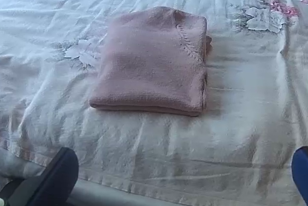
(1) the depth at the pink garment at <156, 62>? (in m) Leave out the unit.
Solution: 0.512
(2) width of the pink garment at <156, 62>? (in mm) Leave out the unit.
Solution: 210
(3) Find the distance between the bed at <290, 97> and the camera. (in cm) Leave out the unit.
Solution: 52.4
